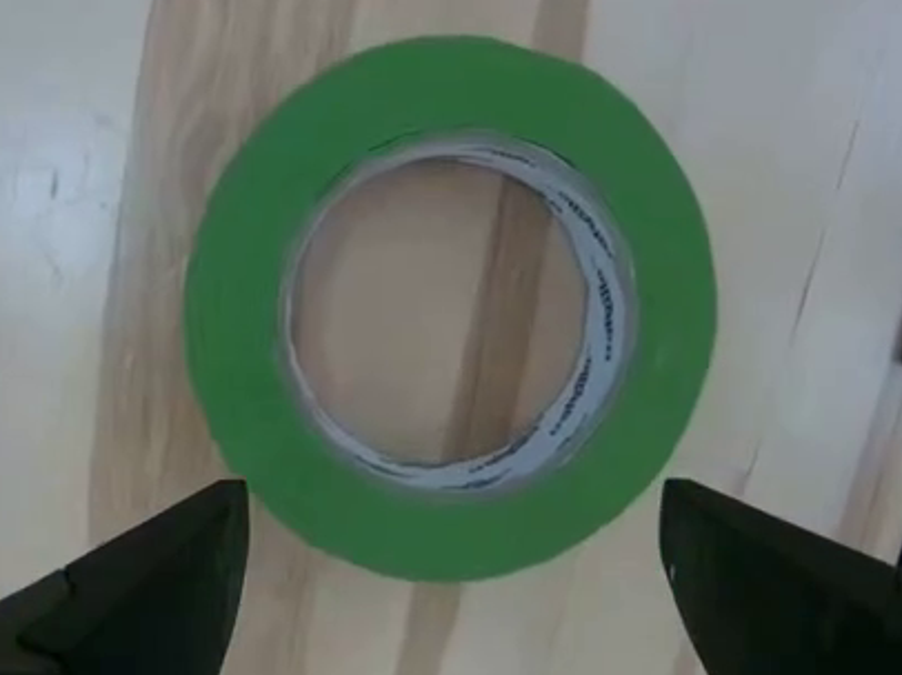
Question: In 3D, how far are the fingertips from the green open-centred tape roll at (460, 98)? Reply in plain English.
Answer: Right now, the green open-centred tape roll at (460, 98) is 0.101 m from the gripper tips.

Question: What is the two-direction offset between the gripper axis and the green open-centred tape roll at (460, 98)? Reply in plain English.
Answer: The alignment correction needed for the green open-centred tape roll at (460, 98) in the gripper's frame is 0.005 m right and 0.061 m up.

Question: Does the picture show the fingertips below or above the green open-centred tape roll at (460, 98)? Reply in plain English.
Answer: In the picture, the fingertips are below the green open-centred tape roll at (460, 98).

